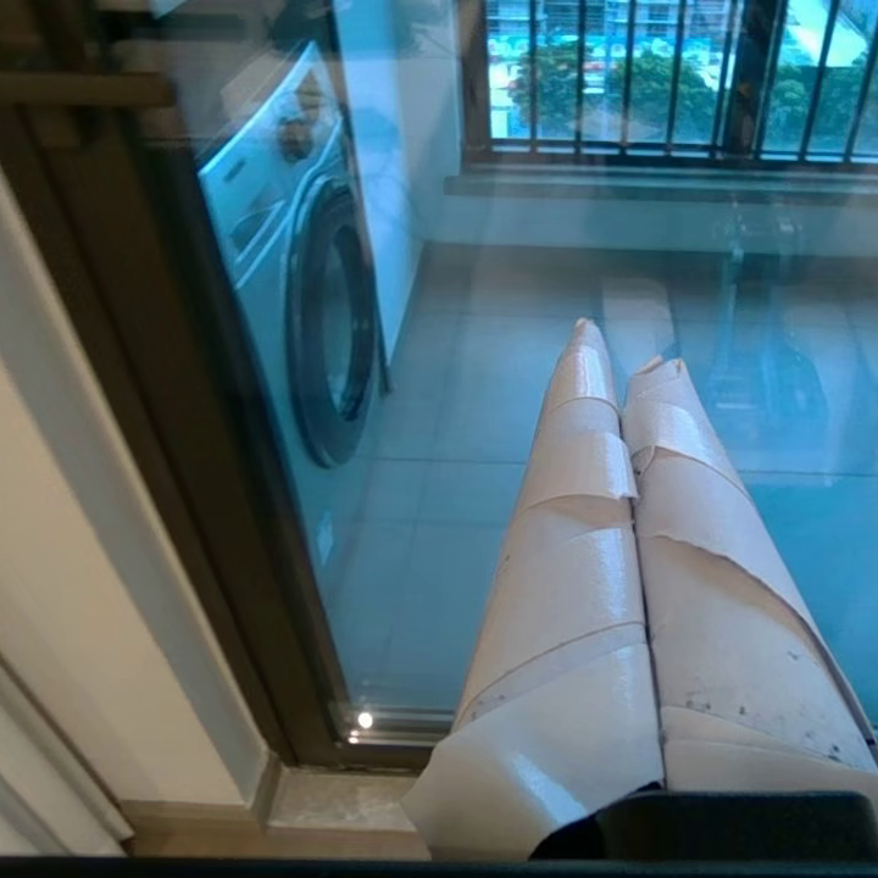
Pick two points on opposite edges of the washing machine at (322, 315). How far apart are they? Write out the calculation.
Real size ≈ 12.0 cm
Edge pixels: (249, 337), (376, 299)
Apparent size = √((376 - 249)² + (337 - 299)²) = 133 px
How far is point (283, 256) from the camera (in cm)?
64.2
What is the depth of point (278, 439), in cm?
76.5
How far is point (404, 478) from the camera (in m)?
0.821
